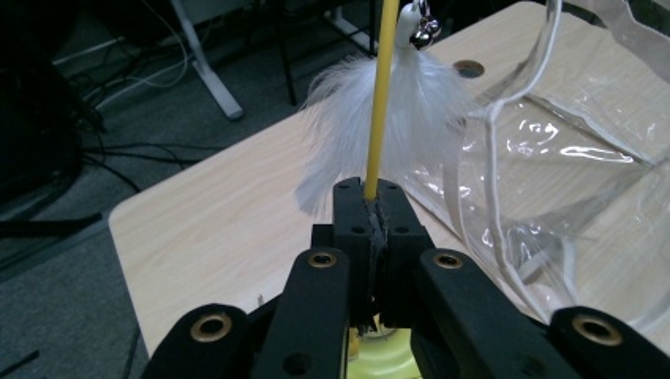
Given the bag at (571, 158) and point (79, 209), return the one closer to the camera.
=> The bag at (571, 158).
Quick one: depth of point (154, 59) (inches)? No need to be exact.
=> Roughly 72 inches.
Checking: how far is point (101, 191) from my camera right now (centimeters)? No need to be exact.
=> Roughly 130 centimeters.
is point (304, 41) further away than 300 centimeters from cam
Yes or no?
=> No.
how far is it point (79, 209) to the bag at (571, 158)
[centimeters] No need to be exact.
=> Roughly 149 centimeters.
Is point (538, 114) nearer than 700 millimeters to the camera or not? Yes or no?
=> Yes.
